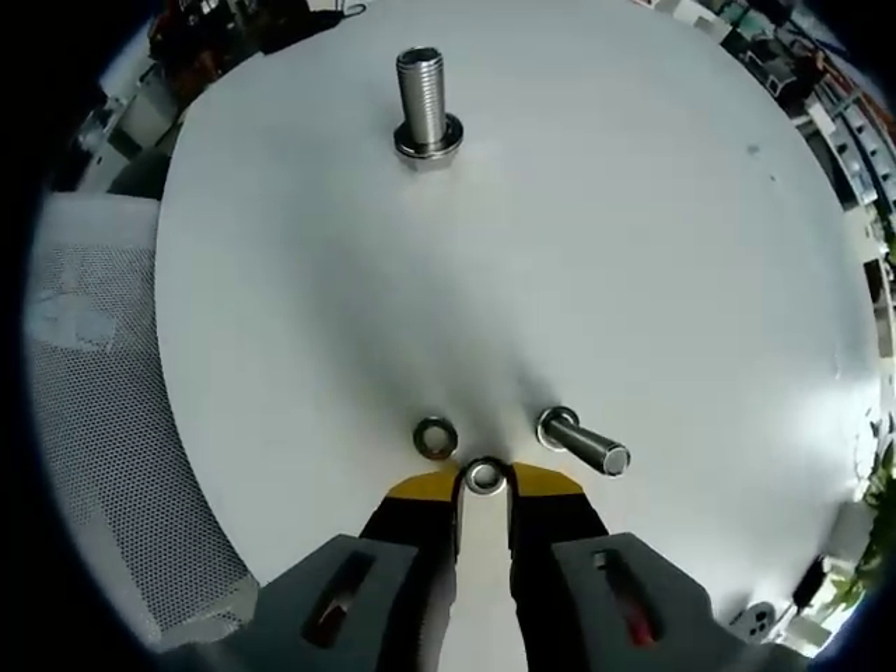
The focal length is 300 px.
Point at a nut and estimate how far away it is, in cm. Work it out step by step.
Location: (434, 437)
Edge pixels: (413, 438), (458, 438)
Span in the image = 458 - 413 = 45 px
Real span: about 1.9 cm
Distance from the camera = focal length * real span / span in the image = 300 * 1.9 / 45 = 12.7 cm
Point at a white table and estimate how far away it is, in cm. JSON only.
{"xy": [630, 252], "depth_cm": 13.3}
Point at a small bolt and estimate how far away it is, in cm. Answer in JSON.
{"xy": [583, 441], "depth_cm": 7.9}
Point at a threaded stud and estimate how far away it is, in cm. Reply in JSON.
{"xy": [423, 101], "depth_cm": 9.2}
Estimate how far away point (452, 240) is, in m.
0.13
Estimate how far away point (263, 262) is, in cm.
12.5
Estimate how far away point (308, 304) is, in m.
0.12
